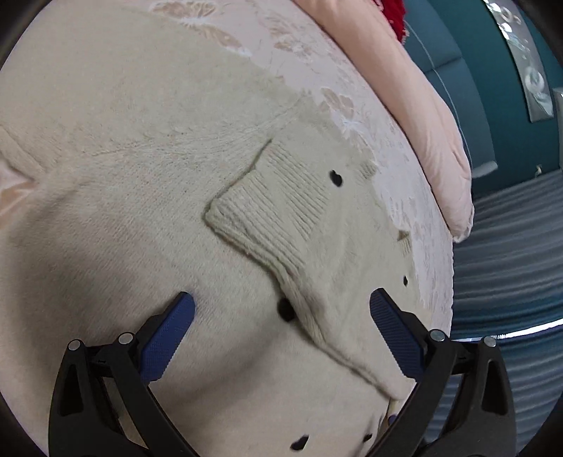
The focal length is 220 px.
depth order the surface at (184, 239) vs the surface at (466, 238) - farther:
surface at (466, 238)
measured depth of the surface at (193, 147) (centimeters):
12.9
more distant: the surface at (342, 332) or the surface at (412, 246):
surface at (412, 246)
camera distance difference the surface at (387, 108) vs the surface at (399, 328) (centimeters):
49.1
